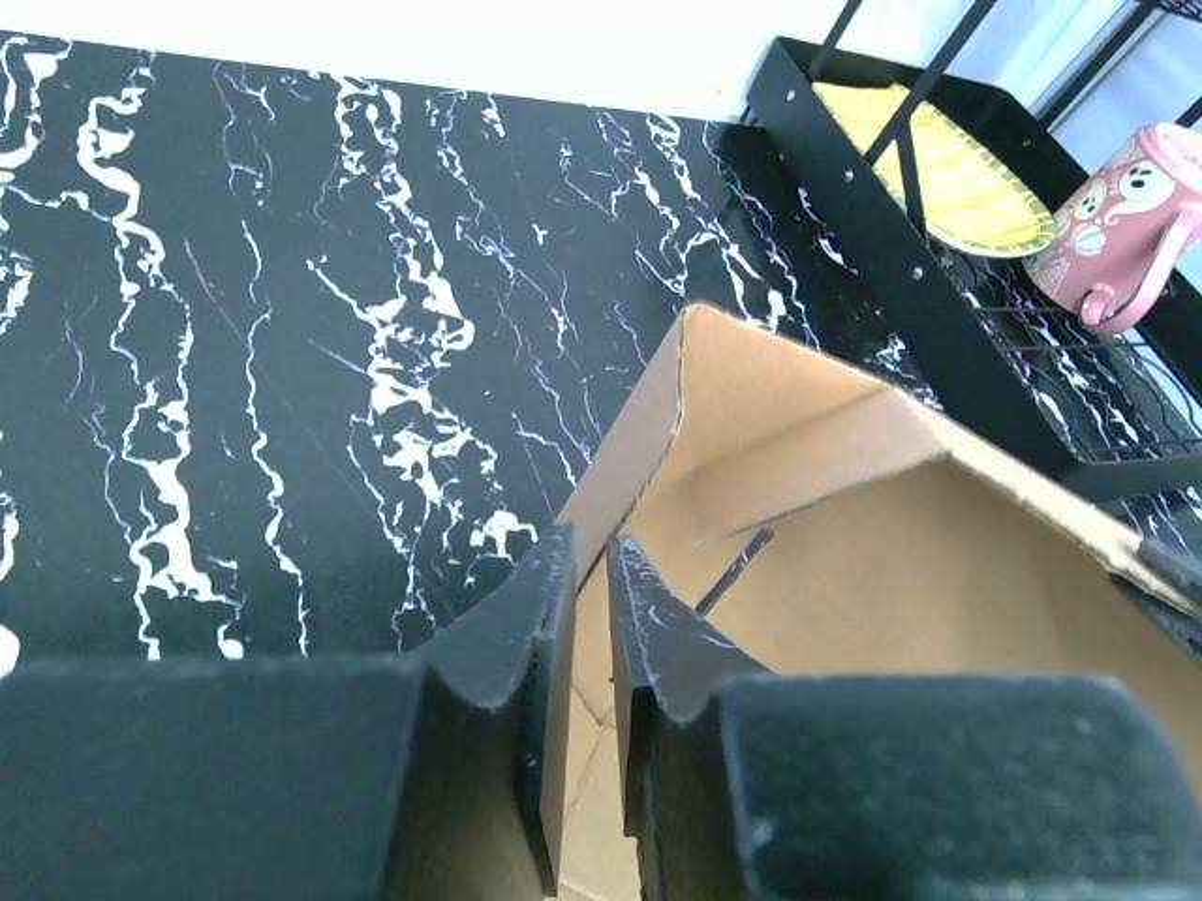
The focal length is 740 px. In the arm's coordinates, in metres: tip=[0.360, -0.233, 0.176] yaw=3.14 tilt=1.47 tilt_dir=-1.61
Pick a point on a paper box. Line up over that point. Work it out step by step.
Paper box: at (921, 554)
Spot straight below the gripper: (452, 737)
Gap right in the picture ≈ 0.120 m
Gap up in the picture ≈ 0.036 m
Picture right, in the arm's axes = (cos(yaw), sin(yaw)) = (cos(3.14), sin(3.14)) = (-1.000, 0.002)
Picture up, in the arm's axes = (-sin(yaw), cos(yaw)) = (-0.002, -1.000)
Move = gap right * picture right + gap up * picture up = 0.120 * (-1.000, 0.002) + 0.036 * (-0.002, -1.000) = (-0.120, -0.036) m
Target = tip + move = (0.360, -0.233) + (-0.120, -0.036) = (0.240, -0.269) m
Distance to move = sqrt((-0.120)^2 + (-0.036)^2) = 0.125 m
Lined up before moving (within 0.02 m)? 0.125 >= 0.02, so no
